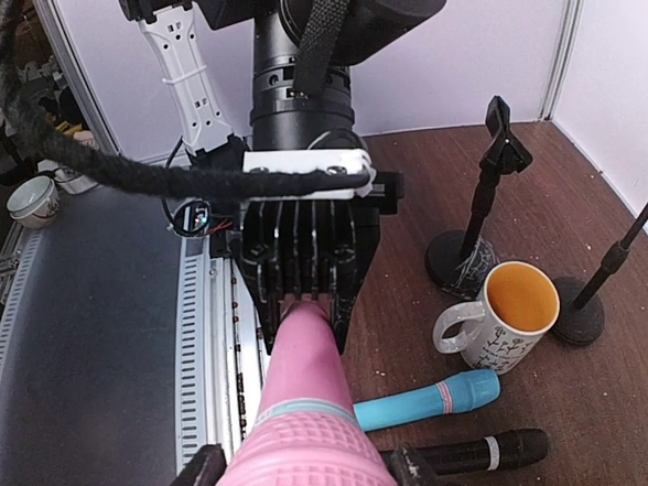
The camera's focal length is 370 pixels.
1. If the pink microphone near (306,471) is tapped gently on its left side as the camera sees it, so it shifts a bit, are the white patterned mug and the pink microphone near (306,471) closer together or further apart afterwards?
closer together
2. Listing the light blue microphone near (470,390) and the pink microphone near (306,471) by position from left to right, someone accidentally reversed the order. Which ended up last, the light blue microphone near (470,390) or the pink microphone near (306,471)?
the pink microphone
3. If the picture loses rows of pixels from its bottom, does the light blue microphone near (470,390) outlast the white patterned mug?
no
4. Which side of the image has the white patterned mug in it, right or left?
right
